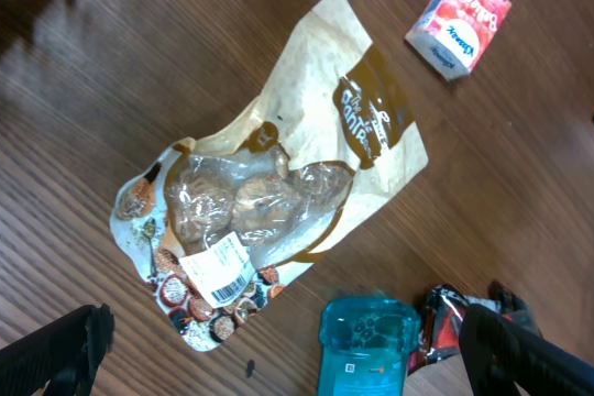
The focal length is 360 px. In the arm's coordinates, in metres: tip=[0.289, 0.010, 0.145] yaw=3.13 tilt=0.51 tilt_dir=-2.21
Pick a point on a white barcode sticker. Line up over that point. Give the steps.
White barcode sticker: pixel (220, 271)
Going straight down, the gripper lands at: (216, 244)
Offset right in the picture: about 0.003 m
Offset up in the picture: about -0.018 m
Picture right, in the arm's axes = (cos(yaw), sin(yaw)) = (cos(3.13), sin(3.13)) = (-1.000, 0.012)
Picture up, in the arm's axes = (-sin(yaw), cos(yaw)) = (-0.012, -1.000)
Move = offset right * picture right + offset up * picture up = 0.003 * (-1.000, 0.012) + (-0.018) * (-0.012, -1.000) = (-0.003, 0.018) m
Target = tip + move = (0.289, 0.010) + (-0.003, 0.018) = (0.286, 0.028) m
Length of the move = sqrt((-0.003)^2 + 0.018^2) = 0.018 m
Lined up before moving (within 0.02 m)? 0.018 < 0.02, so yes
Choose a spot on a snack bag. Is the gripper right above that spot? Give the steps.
Snack bag: pixel (252, 196)
Going straight down, the gripper lands at: (216, 244)
Offset right in the picture: about 0.021 m
Offset up in the picture: about 0.029 m
Picture right, in the arm's axes = (cos(yaw), sin(yaw)) = (cos(3.13), sin(3.13)) = (-1.000, 0.012)
Picture up, in the arm's axes = (-sin(yaw), cos(yaw)) = (-0.012, -1.000)
Move = offset right * picture right + offset up * picture up = 0.021 * (-1.000, 0.012) + 0.029 * (-0.012, -1.000) = (-0.021, -0.029) m
Target = tip + move = (0.289, 0.010) + (-0.021, -0.029) = (0.268, -0.019) m
Length of the move = sqrt((-0.021)^2 + (-0.029)^2) = 0.036 m
Lined up (within 0.02 m)? 0.036 >= 0.02, so no
